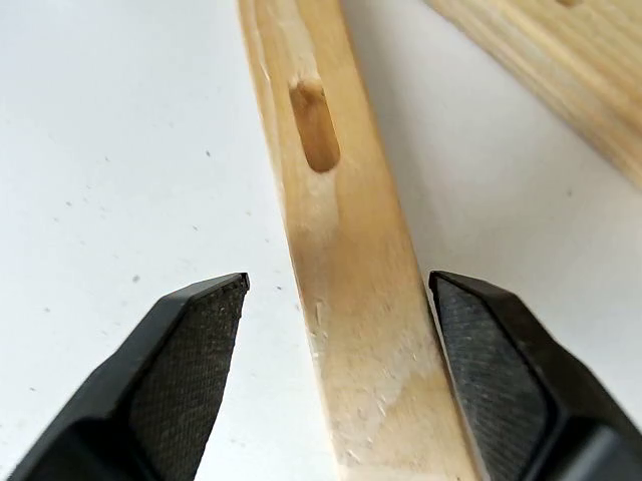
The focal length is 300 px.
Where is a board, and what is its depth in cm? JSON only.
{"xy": [395, 428], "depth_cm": 8.5}
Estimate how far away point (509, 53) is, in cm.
13.4
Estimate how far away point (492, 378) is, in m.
0.065
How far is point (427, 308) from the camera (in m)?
0.091
